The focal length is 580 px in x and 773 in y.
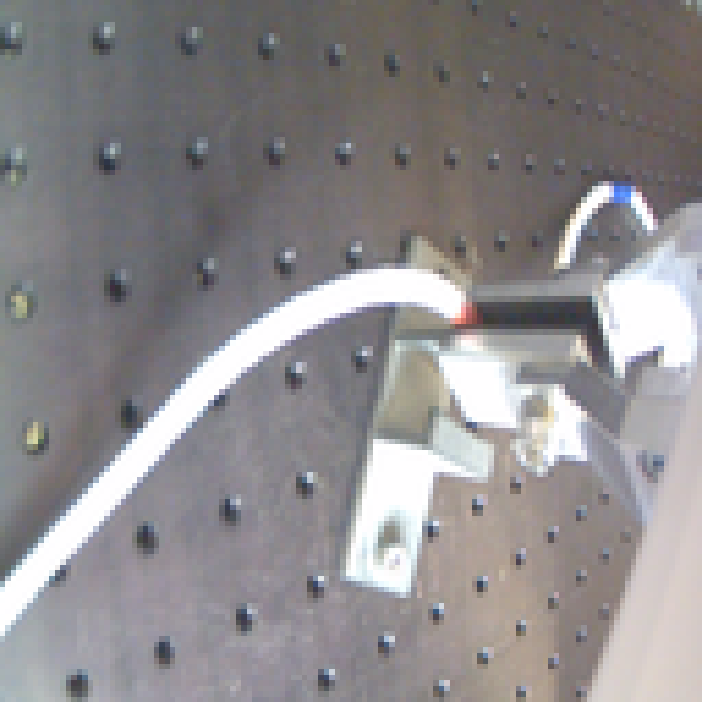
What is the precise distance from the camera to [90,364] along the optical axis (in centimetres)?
13.5

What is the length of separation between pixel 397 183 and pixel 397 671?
12.7 centimetres

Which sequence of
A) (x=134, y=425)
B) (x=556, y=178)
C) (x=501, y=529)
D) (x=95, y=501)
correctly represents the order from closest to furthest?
(x=95, y=501)
(x=134, y=425)
(x=501, y=529)
(x=556, y=178)

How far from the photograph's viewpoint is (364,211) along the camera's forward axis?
0.607ft

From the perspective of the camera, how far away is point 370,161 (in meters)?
0.186

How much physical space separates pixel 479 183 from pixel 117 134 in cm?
13.6

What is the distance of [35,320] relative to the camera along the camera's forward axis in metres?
0.127

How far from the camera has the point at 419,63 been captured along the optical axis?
20.0cm

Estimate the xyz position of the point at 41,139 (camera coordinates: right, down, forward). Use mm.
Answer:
(-75, -40, 126)

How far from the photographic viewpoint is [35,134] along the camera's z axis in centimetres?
12.6

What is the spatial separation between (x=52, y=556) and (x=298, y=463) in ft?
0.248

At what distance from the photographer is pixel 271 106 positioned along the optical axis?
6.49 inches

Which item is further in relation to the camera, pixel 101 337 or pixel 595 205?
pixel 595 205

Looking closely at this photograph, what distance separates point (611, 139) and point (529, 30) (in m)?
0.077

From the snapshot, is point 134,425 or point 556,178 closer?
point 134,425

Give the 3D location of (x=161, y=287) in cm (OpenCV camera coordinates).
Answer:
(-4.8, -1.3, 14.6)

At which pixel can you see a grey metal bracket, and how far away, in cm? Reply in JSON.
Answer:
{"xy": [425, 446], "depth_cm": 16.4}

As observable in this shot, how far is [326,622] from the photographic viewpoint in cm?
17.6
